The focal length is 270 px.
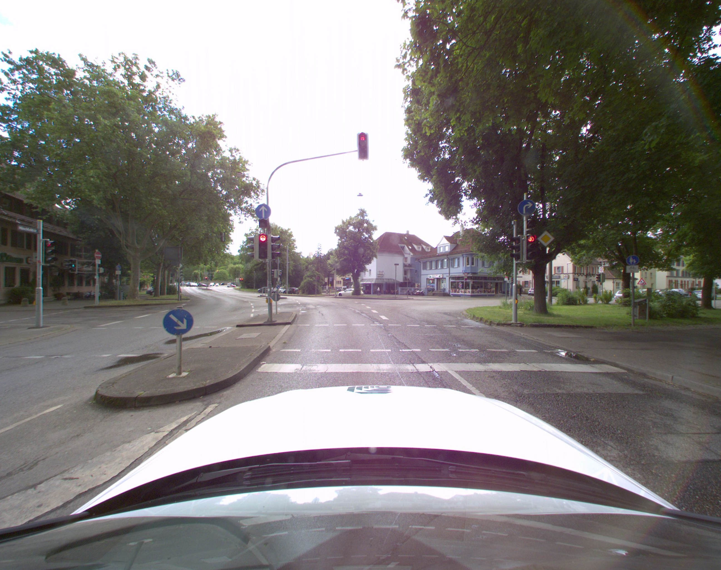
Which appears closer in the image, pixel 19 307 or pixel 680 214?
pixel 680 214

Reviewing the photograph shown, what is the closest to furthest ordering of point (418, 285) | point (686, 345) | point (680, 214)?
point (686, 345) < point (680, 214) < point (418, 285)

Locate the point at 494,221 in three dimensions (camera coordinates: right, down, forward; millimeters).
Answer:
(6860, -3262, 14384)

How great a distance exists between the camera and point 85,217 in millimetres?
25357

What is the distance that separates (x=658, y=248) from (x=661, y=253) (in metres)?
0.96

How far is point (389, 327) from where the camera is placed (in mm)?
9710

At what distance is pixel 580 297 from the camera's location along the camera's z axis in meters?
25.3

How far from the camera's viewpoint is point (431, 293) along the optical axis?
157 ft

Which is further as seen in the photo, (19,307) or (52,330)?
(19,307)

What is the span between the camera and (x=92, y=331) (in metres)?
9.55

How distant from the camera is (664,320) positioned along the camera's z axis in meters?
12.5

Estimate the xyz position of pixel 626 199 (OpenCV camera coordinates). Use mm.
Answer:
(8610, -2719, 8919)

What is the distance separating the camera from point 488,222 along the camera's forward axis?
53.7ft

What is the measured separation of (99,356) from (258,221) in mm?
5666

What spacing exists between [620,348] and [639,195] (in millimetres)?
5490

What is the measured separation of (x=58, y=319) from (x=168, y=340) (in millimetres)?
11476

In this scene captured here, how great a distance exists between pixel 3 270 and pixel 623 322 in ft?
131

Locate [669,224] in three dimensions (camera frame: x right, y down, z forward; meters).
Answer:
(18.51, -3.53, 16.40)

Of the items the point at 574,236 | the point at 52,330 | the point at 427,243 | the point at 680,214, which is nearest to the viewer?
the point at 52,330

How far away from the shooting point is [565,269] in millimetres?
50742

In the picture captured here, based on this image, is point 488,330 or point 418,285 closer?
point 488,330

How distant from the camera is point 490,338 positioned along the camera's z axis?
7.80m

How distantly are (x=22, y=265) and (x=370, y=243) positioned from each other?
3180 centimetres
